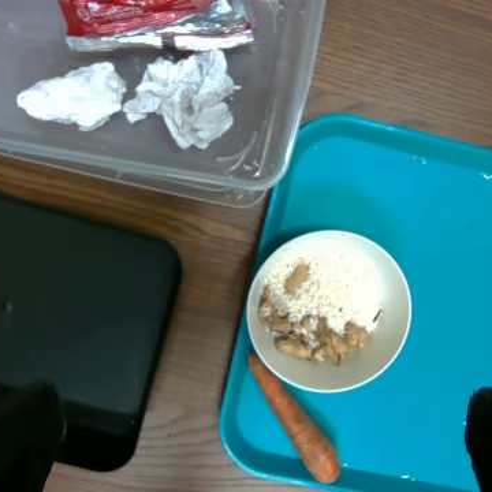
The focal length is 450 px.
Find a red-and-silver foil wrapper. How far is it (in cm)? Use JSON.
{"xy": [111, 25], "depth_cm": 29.4}
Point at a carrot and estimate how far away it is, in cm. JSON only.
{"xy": [315, 448], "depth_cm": 35.2}
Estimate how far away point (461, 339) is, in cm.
37.6
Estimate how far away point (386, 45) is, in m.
0.350
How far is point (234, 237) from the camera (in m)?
0.359
